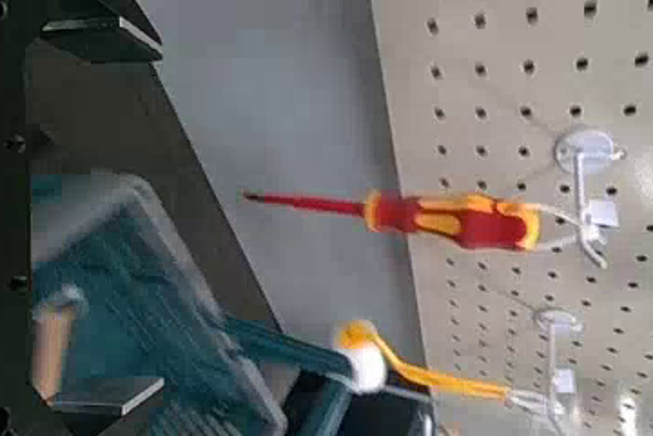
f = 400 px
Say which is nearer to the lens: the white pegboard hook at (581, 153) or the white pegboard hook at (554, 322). the white pegboard hook at (581, 153)
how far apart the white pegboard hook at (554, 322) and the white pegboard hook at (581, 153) approx. 17.6 cm
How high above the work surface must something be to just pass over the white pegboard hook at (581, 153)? approx. 10.7 cm
